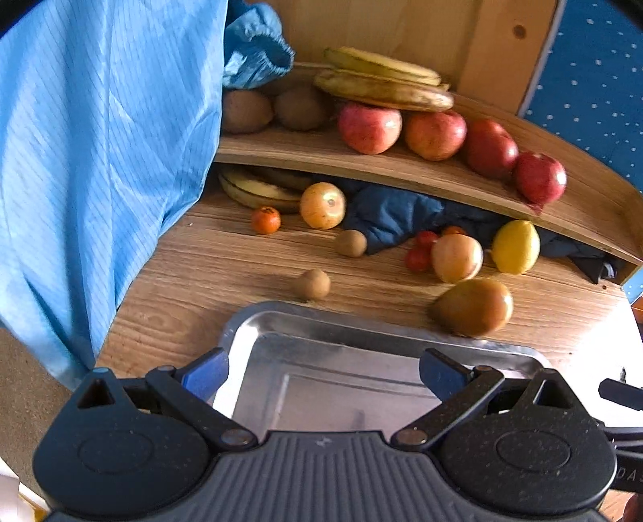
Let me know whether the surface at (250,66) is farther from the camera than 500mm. Nope
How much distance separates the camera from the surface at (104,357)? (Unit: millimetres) Approximately 196mm
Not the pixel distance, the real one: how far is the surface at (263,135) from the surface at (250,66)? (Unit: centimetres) Approximately 7.9cm
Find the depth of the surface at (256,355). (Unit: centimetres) Approximately 22.0cm
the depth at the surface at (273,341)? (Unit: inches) Approximately 9.0in
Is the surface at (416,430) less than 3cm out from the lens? Nope
